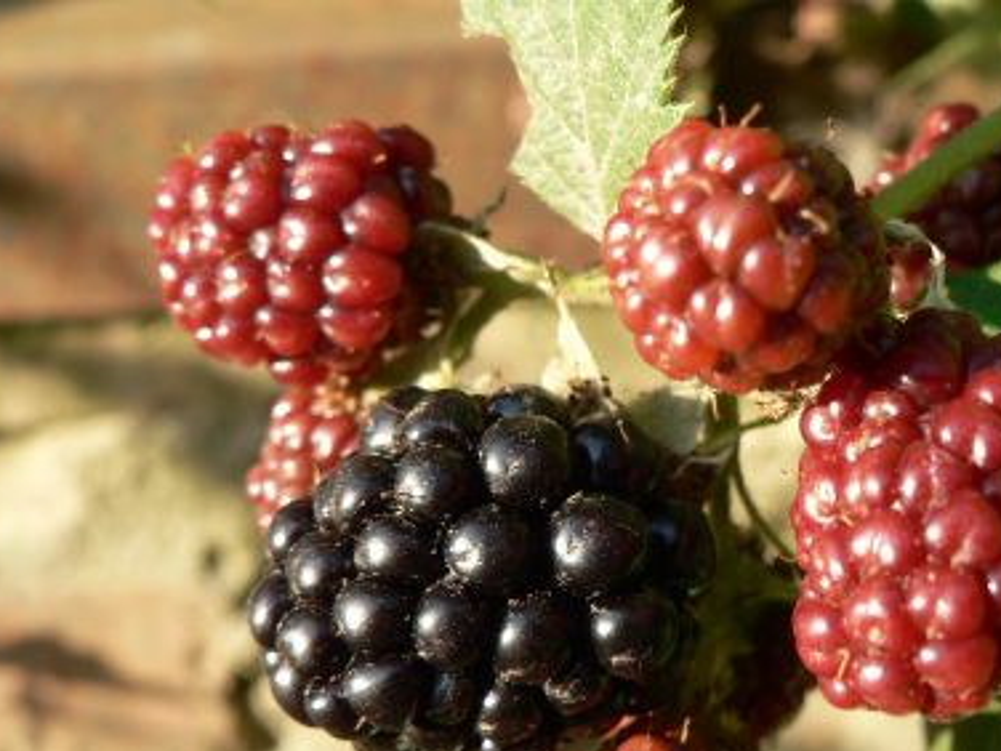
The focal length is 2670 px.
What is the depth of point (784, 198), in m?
0.13
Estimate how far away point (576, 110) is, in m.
0.15
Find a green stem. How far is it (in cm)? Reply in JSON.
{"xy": [754, 507], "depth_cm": 15.8}
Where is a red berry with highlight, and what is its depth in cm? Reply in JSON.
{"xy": [951, 512], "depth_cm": 13.3}
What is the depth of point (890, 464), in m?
0.13
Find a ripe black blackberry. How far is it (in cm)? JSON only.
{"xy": [480, 579], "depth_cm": 14.4}
